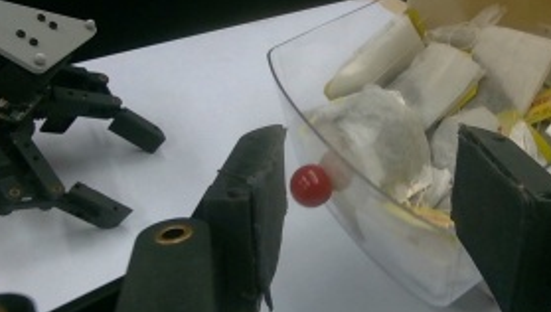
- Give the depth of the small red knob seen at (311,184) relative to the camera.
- 0.166 m
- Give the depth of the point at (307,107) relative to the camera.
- 0.220 m
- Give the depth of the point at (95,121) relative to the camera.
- 0.404 m
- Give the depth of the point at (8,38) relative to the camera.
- 0.246 m
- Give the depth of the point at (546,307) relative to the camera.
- 0.072 m
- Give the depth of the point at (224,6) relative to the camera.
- 0.863 m
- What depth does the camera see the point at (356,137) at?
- 0.156 m
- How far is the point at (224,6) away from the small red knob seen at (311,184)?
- 0.772 m
